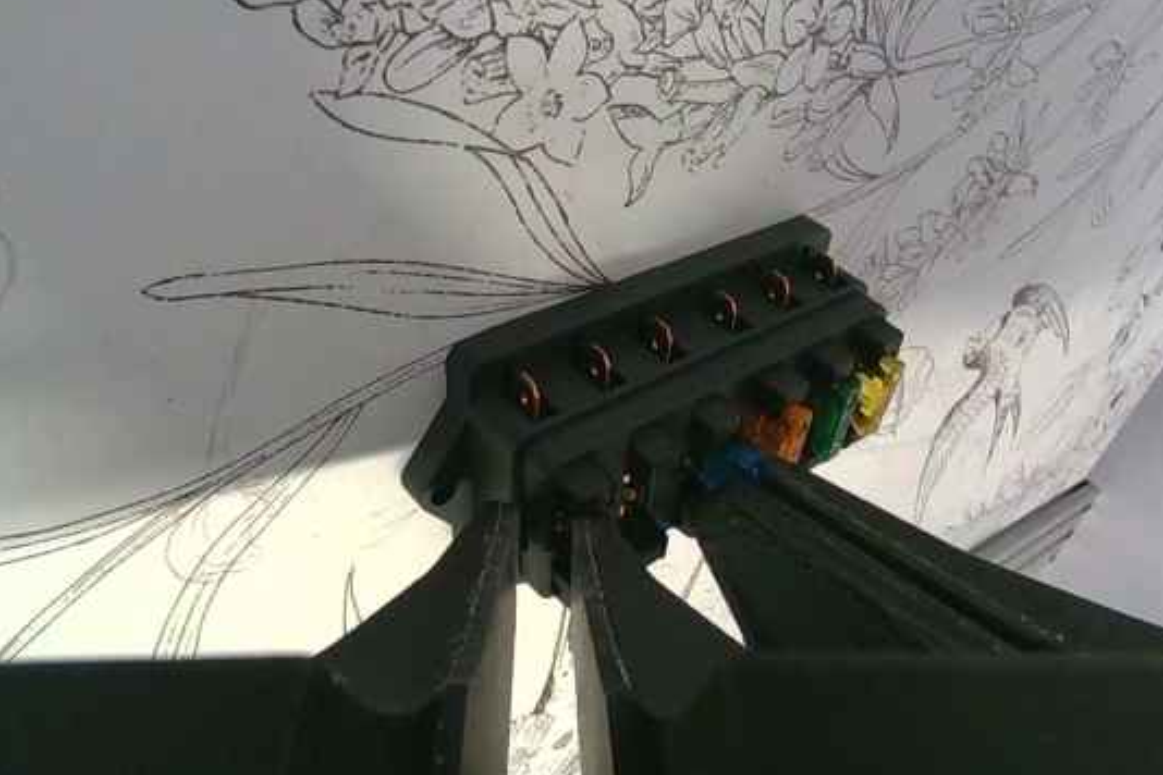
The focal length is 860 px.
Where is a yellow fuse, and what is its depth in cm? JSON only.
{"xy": [878, 382], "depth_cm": 18.0}
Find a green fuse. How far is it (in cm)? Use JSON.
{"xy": [835, 403], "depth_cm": 17.2}
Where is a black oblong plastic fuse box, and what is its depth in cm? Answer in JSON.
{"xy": [582, 388], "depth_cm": 15.0}
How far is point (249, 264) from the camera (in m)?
0.115
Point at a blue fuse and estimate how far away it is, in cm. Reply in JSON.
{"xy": [732, 460], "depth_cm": 15.6}
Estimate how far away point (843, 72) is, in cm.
17.0
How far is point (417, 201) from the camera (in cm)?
12.6
